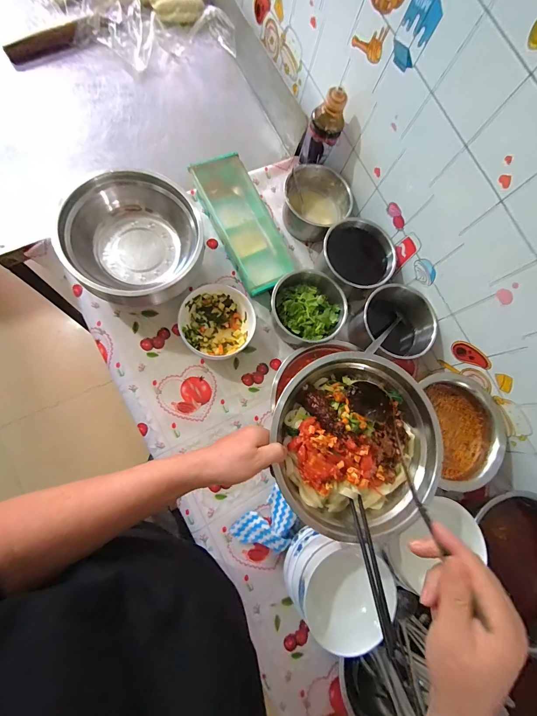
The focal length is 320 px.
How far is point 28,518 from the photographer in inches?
11.51

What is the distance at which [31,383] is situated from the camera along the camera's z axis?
1.243 m

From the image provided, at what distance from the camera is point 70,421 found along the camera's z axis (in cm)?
127.5

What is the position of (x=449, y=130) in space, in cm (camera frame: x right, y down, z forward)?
(27.8, -34.9, 48.8)

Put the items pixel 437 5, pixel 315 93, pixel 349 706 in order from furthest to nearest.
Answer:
pixel 315 93 → pixel 349 706 → pixel 437 5

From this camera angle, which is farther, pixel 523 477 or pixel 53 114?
pixel 53 114

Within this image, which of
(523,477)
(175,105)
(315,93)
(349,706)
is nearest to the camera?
(349,706)

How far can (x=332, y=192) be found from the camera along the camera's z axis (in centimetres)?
74.9

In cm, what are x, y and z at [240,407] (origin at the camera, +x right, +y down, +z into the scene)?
(-5.6, 10.1, 64.6)

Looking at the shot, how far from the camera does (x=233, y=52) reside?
84.2 cm

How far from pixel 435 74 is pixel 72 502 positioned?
734 millimetres

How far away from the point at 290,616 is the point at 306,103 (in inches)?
42.48

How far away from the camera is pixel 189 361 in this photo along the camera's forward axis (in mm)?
645

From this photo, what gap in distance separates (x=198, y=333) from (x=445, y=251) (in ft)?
1.608

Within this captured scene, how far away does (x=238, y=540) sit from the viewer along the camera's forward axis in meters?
0.586

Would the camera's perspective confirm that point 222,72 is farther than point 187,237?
Yes

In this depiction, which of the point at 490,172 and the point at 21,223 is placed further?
the point at 21,223

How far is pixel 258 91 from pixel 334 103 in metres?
0.344

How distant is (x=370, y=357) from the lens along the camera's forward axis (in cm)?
47.0

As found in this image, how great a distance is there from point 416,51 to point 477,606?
0.702 m

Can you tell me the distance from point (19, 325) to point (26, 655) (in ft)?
4.478

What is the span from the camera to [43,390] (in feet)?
4.122

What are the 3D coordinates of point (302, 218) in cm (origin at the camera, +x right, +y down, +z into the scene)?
(7.9, -32.4, 73.8)
